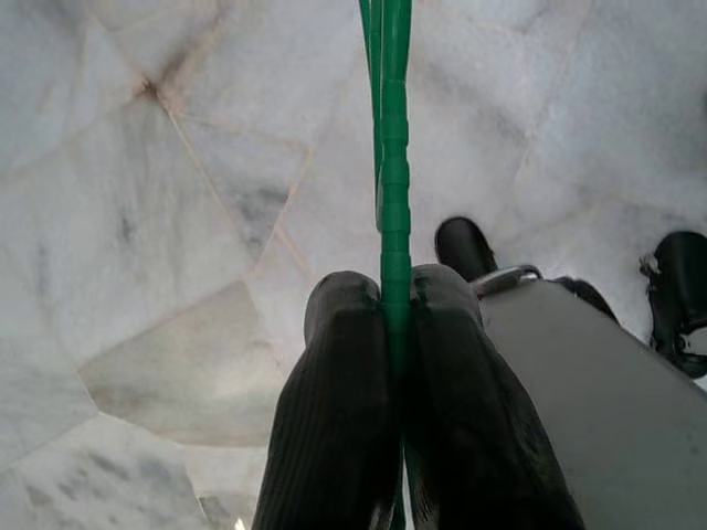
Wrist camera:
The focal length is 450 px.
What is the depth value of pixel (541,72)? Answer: about 580 millimetres
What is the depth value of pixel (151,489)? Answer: about 747 millimetres
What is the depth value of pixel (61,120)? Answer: about 674 millimetres
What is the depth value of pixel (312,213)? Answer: about 649 millimetres
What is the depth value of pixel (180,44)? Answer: about 633 millimetres
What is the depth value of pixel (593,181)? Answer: about 591 millimetres
